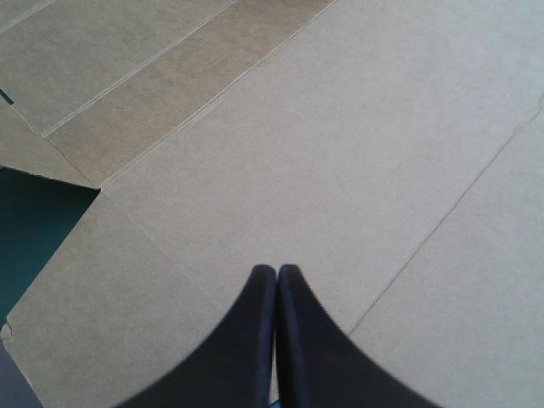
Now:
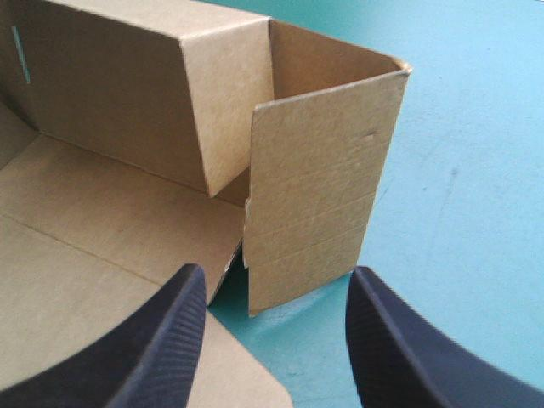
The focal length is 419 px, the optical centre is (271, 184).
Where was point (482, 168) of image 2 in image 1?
out of view
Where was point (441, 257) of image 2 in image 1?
out of view
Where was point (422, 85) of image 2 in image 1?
out of view
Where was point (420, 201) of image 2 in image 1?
out of view
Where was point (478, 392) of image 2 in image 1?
on the gripper
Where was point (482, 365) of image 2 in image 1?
on the gripper
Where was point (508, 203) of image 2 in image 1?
out of view
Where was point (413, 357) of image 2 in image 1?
on the gripper
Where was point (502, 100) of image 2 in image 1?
out of view
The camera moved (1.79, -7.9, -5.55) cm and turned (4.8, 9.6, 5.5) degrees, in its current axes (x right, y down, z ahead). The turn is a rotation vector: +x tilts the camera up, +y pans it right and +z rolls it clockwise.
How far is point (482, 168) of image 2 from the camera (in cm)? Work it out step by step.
In image 1: out of view, so can't triangulate
Estimated depth ≈ 41.9 cm
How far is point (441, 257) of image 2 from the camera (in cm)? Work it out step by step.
In image 1: out of view, so can't triangulate
Estimated depth ≈ 36.2 cm
